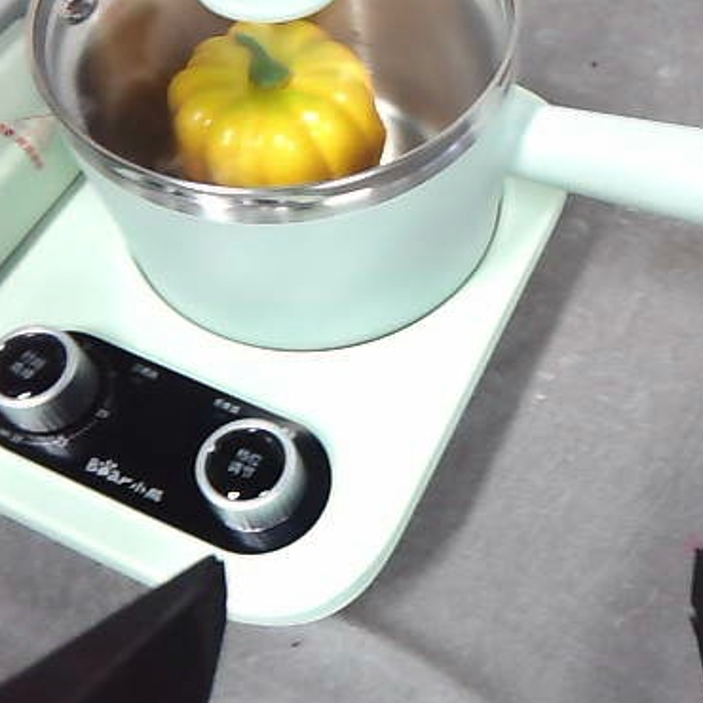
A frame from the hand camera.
Cropping away the lower part of the picture bit by bit, which of the yellow-orange pumpkin or the steamer is the last to remain?
The yellow-orange pumpkin
If a rail moved the gripper sideways until it reached the steamer, would it carry the gripper right or left in the camera image?
Left
